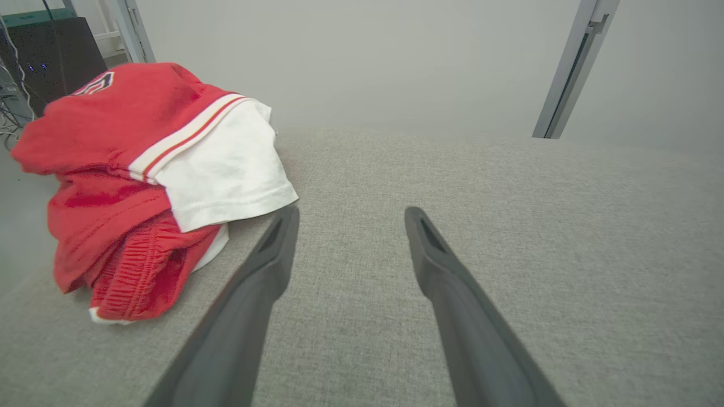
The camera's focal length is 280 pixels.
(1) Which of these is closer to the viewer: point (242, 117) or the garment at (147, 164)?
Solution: the garment at (147, 164)
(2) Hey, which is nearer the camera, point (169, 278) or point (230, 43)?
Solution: point (169, 278)
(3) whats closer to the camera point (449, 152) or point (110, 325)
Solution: point (110, 325)
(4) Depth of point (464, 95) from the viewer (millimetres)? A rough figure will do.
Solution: 631mm
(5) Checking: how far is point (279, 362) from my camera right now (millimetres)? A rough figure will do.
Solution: 147mm
